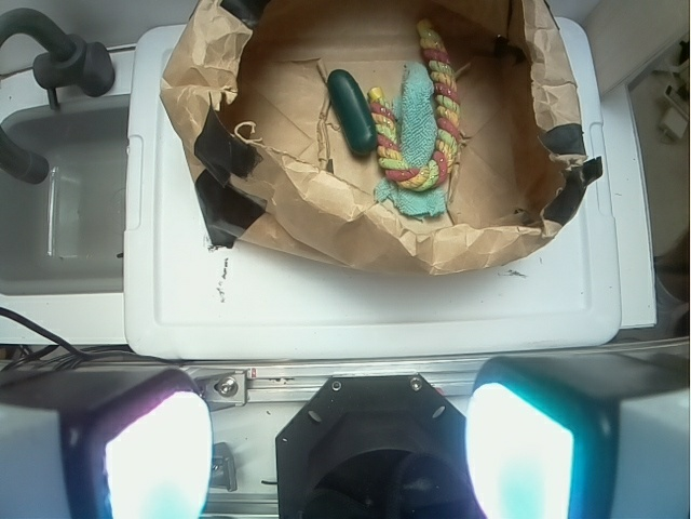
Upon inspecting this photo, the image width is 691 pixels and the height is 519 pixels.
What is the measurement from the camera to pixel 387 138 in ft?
0.945

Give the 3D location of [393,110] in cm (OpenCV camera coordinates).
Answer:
(5.5, -13.0, 29.8)

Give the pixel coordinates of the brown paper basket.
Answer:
[312, 216]

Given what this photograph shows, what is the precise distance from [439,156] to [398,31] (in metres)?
0.122

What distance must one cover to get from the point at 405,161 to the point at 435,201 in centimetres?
4.0

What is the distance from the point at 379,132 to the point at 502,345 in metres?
0.205

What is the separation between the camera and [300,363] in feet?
0.985

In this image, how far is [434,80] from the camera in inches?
11.48

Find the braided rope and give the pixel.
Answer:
(438, 87)

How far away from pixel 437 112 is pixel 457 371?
0.215 m

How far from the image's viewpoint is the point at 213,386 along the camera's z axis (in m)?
0.298

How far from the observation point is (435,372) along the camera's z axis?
295 mm

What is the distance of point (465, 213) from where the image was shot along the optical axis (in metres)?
0.291

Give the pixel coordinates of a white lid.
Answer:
(366, 308)

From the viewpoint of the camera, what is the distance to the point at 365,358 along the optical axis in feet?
0.983

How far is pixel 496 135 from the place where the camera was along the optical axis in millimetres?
295

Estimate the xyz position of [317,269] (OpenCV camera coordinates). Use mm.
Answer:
(-9, 4, 301)
